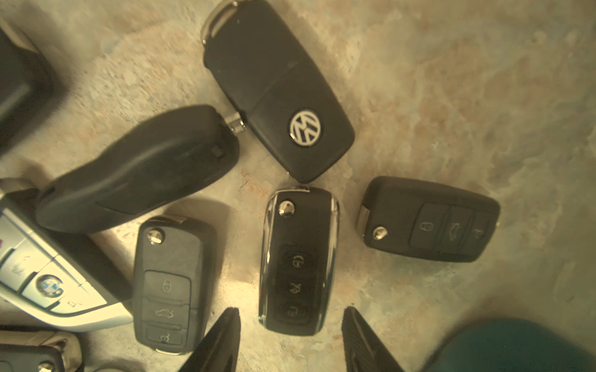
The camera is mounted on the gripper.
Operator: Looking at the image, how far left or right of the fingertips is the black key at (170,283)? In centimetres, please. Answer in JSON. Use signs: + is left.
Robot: {"left_cm": 5.4}
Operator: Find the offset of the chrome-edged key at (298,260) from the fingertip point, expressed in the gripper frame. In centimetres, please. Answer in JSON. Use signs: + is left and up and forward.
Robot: {"left_cm": -0.3, "up_cm": 2.2, "forward_cm": 0.9}
